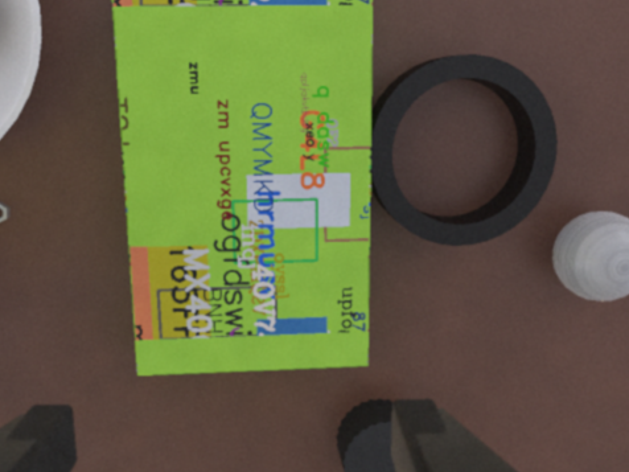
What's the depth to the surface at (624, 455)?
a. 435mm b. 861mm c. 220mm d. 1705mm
a
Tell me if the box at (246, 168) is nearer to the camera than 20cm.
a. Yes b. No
b
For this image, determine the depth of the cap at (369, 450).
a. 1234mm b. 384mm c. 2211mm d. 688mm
b
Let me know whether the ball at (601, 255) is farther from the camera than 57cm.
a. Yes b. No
b
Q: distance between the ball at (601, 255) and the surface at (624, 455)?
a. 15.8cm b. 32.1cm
a
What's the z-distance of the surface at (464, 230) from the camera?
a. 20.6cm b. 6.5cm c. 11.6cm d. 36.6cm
d
